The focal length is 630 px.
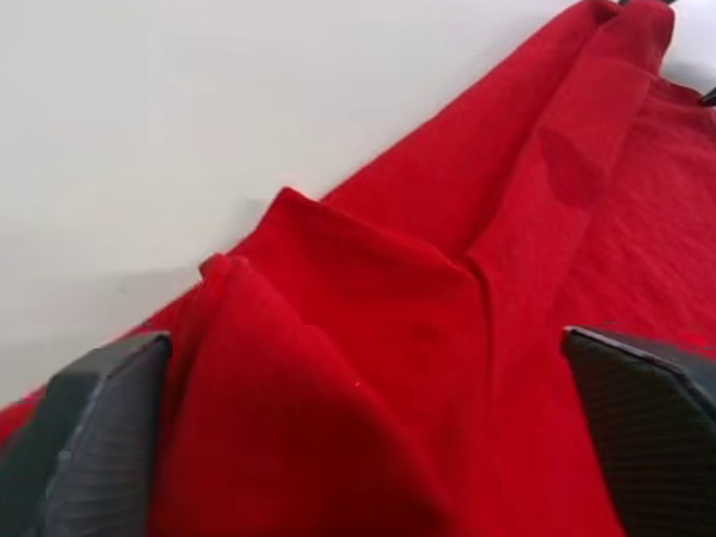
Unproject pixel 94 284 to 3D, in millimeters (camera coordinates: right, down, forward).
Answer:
(-55, 3, 126)

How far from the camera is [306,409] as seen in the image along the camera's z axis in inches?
3.73

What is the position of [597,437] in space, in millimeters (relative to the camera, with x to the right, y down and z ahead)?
(34, 25, 92)

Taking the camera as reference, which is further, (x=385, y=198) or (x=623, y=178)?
(x=623, y=178)

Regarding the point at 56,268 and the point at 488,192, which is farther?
the point at 488,192

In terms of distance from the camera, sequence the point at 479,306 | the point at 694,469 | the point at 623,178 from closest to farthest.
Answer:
the point at 694,469, the point at 479,306, the point at 623,178

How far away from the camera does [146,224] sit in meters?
0.143

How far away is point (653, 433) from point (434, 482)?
3.4 centimetres

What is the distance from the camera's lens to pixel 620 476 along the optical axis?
0.086 metres

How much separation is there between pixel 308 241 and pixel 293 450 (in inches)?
2.39

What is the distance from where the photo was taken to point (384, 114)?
221 mm

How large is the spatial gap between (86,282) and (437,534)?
8.4cm

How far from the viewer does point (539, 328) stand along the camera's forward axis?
0.532ft

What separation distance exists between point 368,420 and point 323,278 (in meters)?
0.047

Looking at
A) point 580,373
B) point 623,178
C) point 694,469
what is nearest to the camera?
point 694,469

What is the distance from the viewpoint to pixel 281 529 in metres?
0.087

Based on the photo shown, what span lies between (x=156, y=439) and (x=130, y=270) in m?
0.057

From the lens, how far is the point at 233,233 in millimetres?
154

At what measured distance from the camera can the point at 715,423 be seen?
0.068 metres

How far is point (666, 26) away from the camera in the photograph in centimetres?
32.1

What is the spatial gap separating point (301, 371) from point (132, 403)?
0.097 ft

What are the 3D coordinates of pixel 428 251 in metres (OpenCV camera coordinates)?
(0.017, -0.004, 0.155)

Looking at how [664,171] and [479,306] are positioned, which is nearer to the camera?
[479,306]
